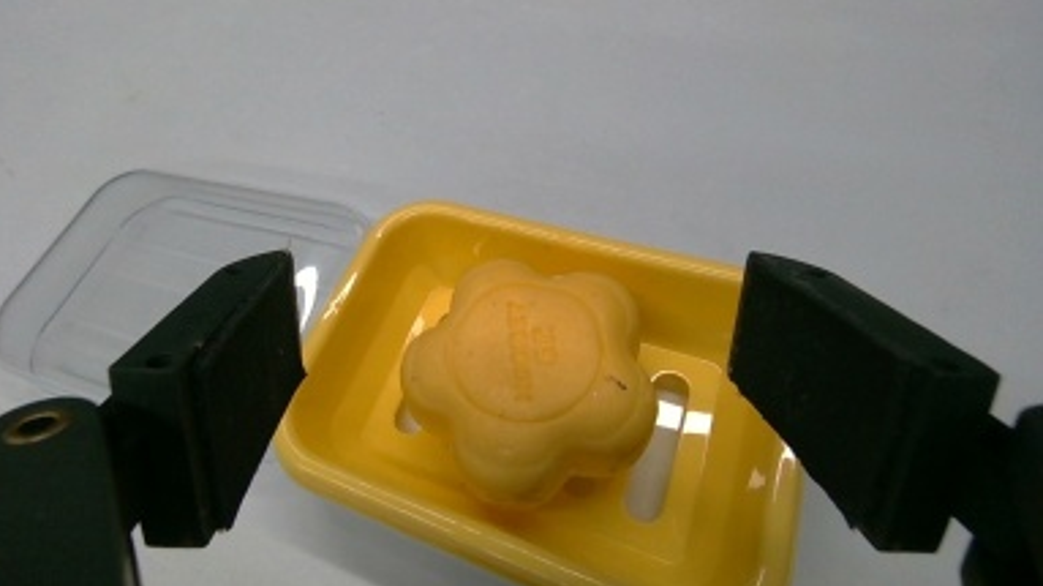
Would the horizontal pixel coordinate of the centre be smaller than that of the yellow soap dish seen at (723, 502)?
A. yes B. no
A.
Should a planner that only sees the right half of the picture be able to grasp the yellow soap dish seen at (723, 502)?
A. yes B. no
A.
